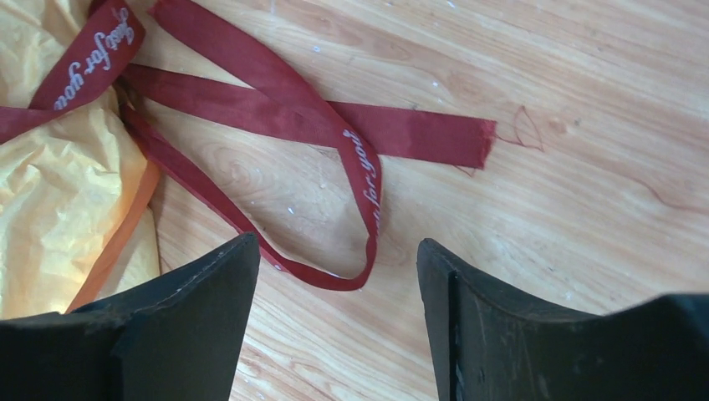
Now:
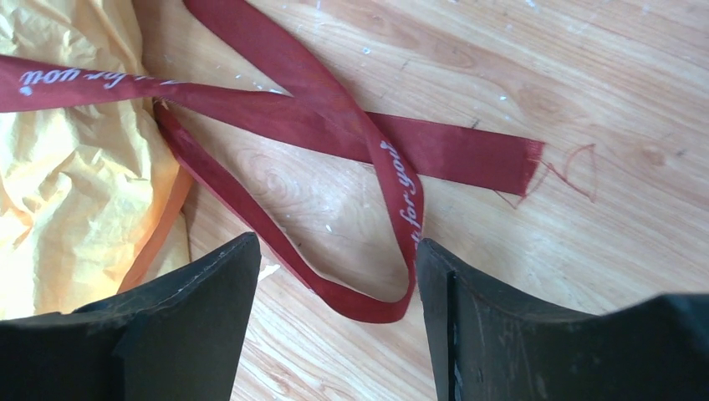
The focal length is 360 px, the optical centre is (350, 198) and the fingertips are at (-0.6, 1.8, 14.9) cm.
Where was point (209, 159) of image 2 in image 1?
[176, 153]
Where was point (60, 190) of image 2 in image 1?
[29, 182]
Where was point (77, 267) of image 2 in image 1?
[45, 258]
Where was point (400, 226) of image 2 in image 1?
[365, 206]
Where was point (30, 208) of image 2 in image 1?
out of view
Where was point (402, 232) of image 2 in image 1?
[366, 212]
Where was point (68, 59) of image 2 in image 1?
[38, 59]
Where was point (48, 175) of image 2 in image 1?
[17, 167]
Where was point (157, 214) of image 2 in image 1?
[126, 205]
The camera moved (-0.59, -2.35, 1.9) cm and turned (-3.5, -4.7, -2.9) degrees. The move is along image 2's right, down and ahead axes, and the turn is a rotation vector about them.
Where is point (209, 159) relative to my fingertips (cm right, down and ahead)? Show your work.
Match in image 1: (176, 153)
Lens distortion: small
Corrected for the turn = (176, 153) rotated by (3.5, 4.7, 2.9) degrees = (213, 125)
Shift in y = 125 − 159 = -34 px
Pixels from centre = 125 − 198 = -73 px
Depth = (focal length × move down − pixels from centre × move ahead) ÷ shift = (360 × (-2.35) − (-73) × 1.9) ÷ (-34) = (-846 − (-138.7)) ÷ (-34) = -707.3 ÷ (-34) = 20.8 cm
Right of the camera = (x − centre x) × depth ÷ focal length = (209 − 350) × 20.8 ÷ 360 = -8.1 cm
Down from the camera = (y − centre y) × depth ÷ focal length = (159 − 198) × 20.8 ÷ 360 = -2.3 cm
From the fingertips = (right, down, depth) − fingertips = (-8.1, -2.3, 20.8) − (-0.6, 1.8, 14.9) = (-7.5, -4.1, 5.9) cm
Between the fingers? no
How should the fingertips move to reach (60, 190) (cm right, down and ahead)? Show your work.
Match in image 1: (29, 182)
Lens distortion: small
Corrected for the turn = (29, 182) rotated by (3.5, 4.7, 2.9) degrees = (79, 147)
Shift in y = 147 − 190 = -43 px
Pixels from centre = 147 − 198 = -51 px
Depth = (focal length × move down − pixels from centre × move ahead) ÷ shift = (360 × (-2.35) − (-51) × 1.9) ÷ (-43) = (-846 − (-96.9)) ÷ (-43) = -749.1 ÷ (-43) = 17.4 cm
Right of the camera ≈ -14.2 cm
Down from the camera ≈ -0.4 cm
From the fingertips = (right, down, depth) − fingertips = (-14.2, -0.4, 17.4) − (-0.6, 1.8, 14.9) = (-13.6, -2.2, 2.5) cm
Between the fingers? no
